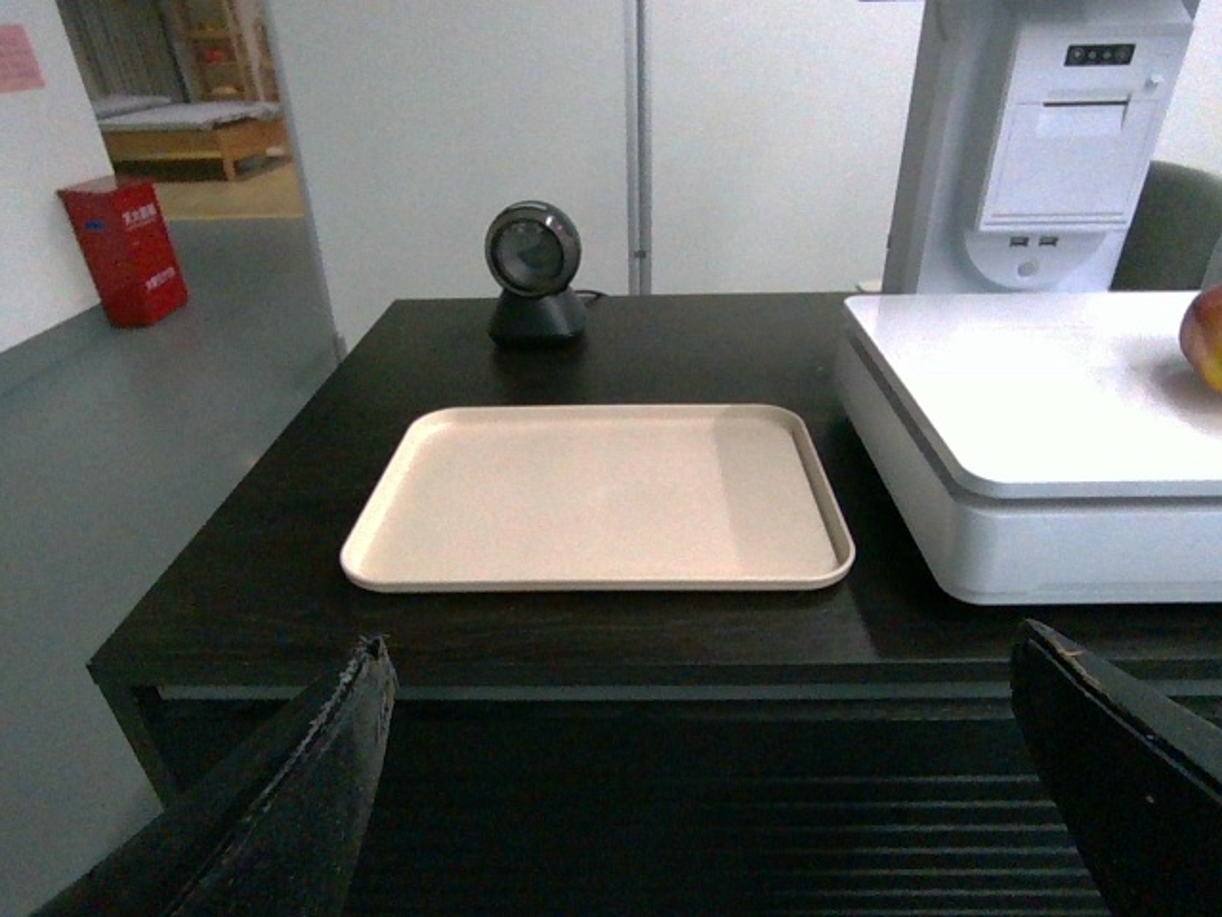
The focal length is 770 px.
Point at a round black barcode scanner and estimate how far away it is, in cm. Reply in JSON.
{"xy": [531, 247], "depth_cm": 72.9}
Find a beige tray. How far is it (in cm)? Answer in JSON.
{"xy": [655, 495], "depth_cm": 51.9}
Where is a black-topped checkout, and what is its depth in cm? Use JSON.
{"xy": [604, 753], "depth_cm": 40.5}
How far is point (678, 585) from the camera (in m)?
0.428
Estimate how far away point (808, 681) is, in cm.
38.7
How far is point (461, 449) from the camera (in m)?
0.583
